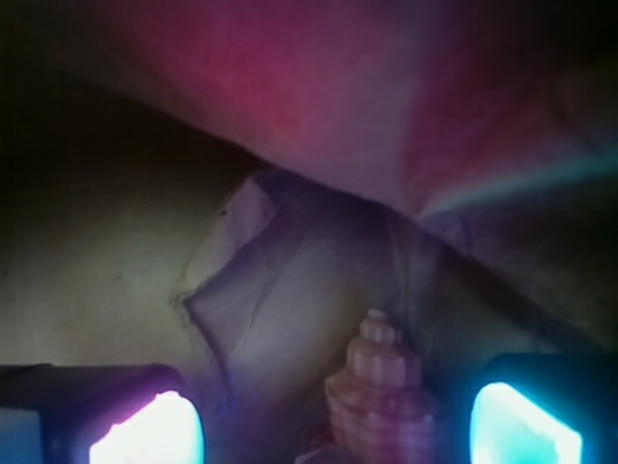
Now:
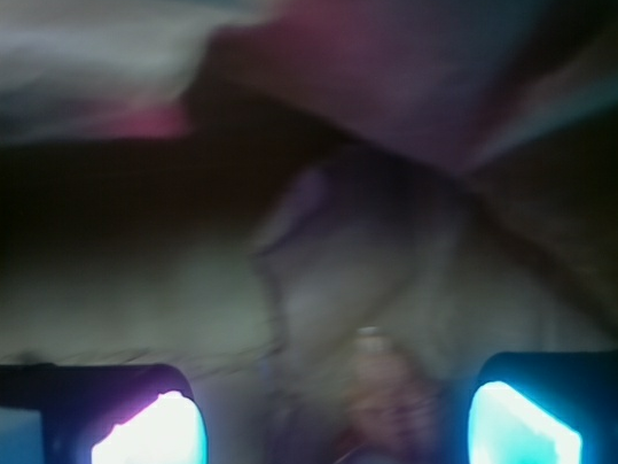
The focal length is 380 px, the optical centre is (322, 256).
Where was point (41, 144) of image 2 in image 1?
out of view
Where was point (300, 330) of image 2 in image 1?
[259, 380]
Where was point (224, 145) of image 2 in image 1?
[143, 152]
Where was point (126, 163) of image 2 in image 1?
[20, 185]
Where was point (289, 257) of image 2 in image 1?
[237, 291]
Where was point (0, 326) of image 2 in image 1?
out of view
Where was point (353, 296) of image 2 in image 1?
[322, 333]
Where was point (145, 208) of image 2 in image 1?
[47, 241]
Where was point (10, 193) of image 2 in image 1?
out of view
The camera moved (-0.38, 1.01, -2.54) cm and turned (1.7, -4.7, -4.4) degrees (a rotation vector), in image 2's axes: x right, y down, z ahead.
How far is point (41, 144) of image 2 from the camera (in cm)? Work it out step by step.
In image 1: out of view, so can't triangulate
Depth: about 12.5 cm
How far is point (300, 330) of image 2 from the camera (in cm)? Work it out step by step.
In image 1: (259, 380)
Lens distortion: small
Corrected for the turn = (259, 380) rotated by (-1.7, 4.7, 4.4) degrees = (280, 387)
Shift in y = 387 - 330 = 57 px
Pixels from centre = 387 - 256 = 131 px
Depth = (focal length * move down - pixels from centre * move ahead) / shift = (380 * 1.01 - 131 * (-2.54)) / 57 = (383.8 - (-332.74)) / 57 = 716.54 / 57 = 12.6 cm
